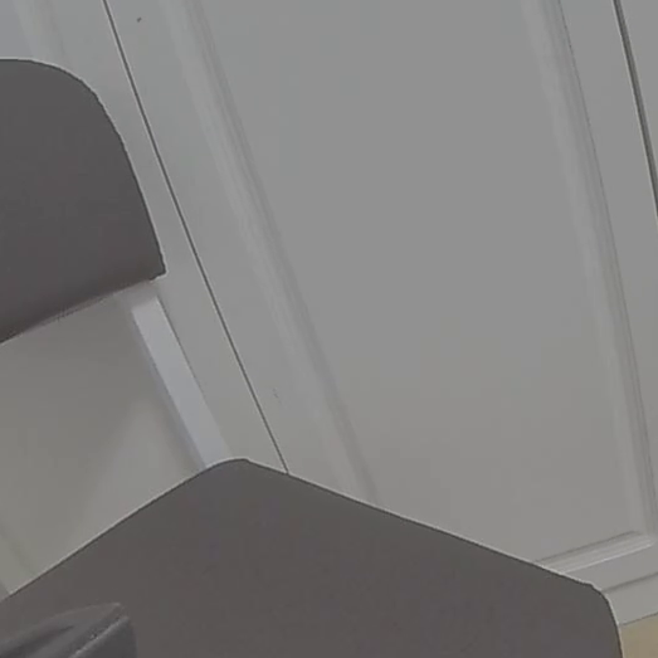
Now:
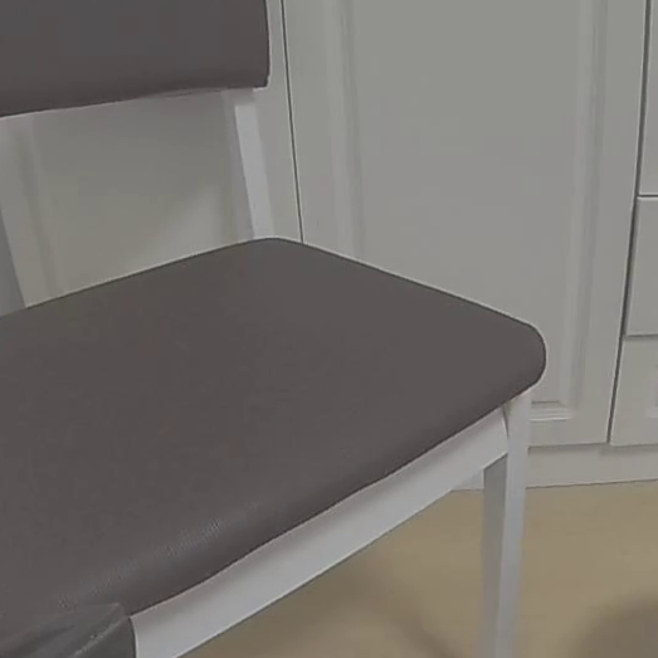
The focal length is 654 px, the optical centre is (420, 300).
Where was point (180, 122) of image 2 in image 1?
[82, 334]
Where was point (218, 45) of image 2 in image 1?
[81, 250]
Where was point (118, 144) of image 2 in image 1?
[26, 372]
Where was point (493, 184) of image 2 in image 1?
[487, 309]
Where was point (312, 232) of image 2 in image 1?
[278, 421]
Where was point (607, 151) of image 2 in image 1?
[619, 229]
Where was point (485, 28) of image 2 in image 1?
[422, 119]
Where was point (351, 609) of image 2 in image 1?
out of view
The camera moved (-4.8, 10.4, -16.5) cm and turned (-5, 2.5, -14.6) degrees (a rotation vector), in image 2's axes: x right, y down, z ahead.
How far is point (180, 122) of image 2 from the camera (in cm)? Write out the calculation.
In image 1: (82, 334)
Lens distortion: too large to triangulate
Depth by eye ≈ 70.9 cm
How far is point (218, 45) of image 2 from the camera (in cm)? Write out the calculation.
In image 1: (81, 250)
Lens distortion: too large to triangulate
Depth by eye ≈ 59.0 cm
